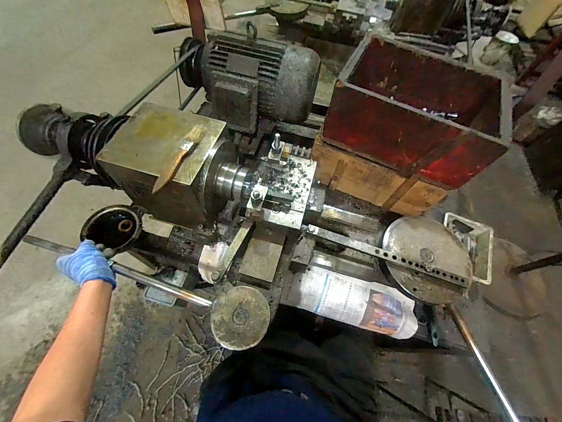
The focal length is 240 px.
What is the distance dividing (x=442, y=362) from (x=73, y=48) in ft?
8.037

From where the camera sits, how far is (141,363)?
3.635 feet

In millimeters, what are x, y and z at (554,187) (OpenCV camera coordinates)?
(2051, -178, 1807)

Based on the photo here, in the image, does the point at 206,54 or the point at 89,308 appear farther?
the point at 206,54

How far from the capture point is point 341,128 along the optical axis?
56.9 cm

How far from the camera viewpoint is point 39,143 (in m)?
0.487

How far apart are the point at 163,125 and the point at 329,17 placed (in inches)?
39.58

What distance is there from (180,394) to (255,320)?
98.6cm

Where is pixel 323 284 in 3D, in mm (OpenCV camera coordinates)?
(102, 178, 586)

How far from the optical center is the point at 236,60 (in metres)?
0.610

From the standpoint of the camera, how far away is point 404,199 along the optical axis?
2.151 ft

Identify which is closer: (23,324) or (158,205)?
(158,205)

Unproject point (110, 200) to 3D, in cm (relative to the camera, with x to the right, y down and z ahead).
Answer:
(-76.6, -4.7, 108.0)

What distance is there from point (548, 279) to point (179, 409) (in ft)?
6.822

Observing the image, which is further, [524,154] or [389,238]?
[524,154]

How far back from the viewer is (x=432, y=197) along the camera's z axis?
2.028 ft

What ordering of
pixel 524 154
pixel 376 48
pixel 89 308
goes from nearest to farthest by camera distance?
pixel 89 308 < pixel 376 48 < pixel 524 154

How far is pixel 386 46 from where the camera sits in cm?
59.6

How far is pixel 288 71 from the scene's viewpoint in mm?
601

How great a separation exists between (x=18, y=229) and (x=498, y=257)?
2.045 metres

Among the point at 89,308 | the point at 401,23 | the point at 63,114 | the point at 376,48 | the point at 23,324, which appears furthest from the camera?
the point at 23,324

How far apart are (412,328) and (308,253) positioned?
309mm

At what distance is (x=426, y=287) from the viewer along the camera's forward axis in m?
0.488
